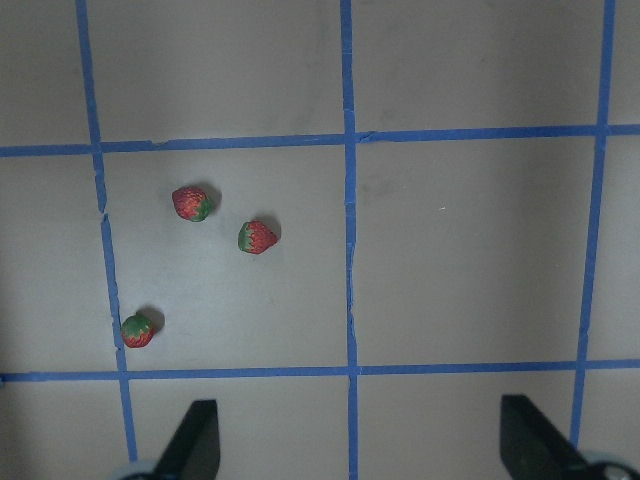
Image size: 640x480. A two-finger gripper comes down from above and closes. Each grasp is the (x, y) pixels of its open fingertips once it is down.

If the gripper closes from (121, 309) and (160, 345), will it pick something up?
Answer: Yes

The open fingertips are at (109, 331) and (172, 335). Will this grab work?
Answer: Yes

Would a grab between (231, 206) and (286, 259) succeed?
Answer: Yes

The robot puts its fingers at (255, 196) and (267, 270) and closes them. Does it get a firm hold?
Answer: Yes

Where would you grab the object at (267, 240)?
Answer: [[235, 217], [280, 252]]

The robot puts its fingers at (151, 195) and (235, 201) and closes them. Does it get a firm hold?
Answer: Yes

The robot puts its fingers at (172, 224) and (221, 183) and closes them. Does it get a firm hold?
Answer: Yes

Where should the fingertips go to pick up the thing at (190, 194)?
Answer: [[181, 175], [206, 230]]

